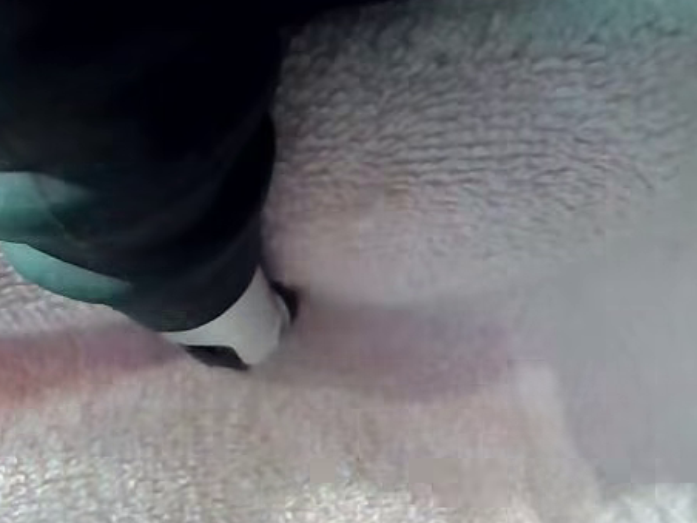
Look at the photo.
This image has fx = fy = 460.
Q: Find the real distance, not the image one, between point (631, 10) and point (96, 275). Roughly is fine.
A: ~10 centimetres
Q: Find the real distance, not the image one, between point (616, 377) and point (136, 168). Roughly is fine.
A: ~16 centimetres
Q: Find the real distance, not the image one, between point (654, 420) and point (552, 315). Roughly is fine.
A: ~5 centimetres
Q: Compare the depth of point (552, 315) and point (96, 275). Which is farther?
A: point (552, 315)
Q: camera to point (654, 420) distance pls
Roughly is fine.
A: ~16 centimetres
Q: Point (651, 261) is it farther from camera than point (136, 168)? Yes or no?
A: yes
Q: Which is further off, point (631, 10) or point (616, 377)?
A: point (616, 377)
